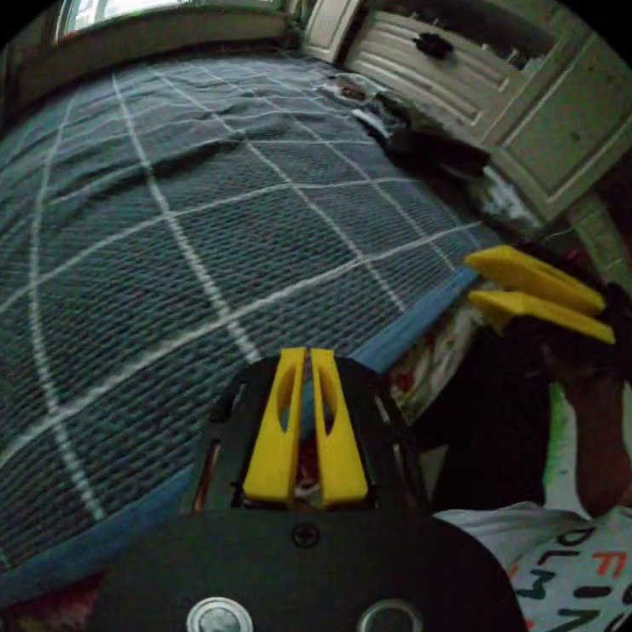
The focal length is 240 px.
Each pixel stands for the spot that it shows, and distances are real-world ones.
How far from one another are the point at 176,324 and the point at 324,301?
15.0cm

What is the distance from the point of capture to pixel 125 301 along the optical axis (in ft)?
0.612

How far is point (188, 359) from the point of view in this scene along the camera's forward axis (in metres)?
0.183

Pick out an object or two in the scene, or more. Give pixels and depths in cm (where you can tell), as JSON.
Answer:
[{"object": "dark checked bed cover", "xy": [154, 233], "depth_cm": 23.4}, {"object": "cream cabinets", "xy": [494, 70]}, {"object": "white printed T-shirt", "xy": [580, 566]}]

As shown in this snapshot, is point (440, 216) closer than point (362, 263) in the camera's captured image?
No

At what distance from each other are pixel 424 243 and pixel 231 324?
0.351m

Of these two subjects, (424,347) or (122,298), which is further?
(424,347)

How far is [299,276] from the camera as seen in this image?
0.873 feet

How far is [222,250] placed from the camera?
25.5 centimetres

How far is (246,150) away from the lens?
0.369 metres

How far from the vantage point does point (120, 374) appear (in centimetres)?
15.6

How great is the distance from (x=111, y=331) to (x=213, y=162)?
30.5 centimetres

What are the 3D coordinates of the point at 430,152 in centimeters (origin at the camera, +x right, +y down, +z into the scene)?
(29.6, -43.4, 51.6)

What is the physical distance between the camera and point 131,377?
0.520 ft

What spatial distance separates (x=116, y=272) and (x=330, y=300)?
23.1cm

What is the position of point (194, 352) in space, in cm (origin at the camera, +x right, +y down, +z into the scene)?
(-10.4, 2.9, 18.8)

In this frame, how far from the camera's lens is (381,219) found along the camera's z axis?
0.383m

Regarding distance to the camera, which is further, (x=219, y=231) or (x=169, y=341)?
(x=219, y=231)
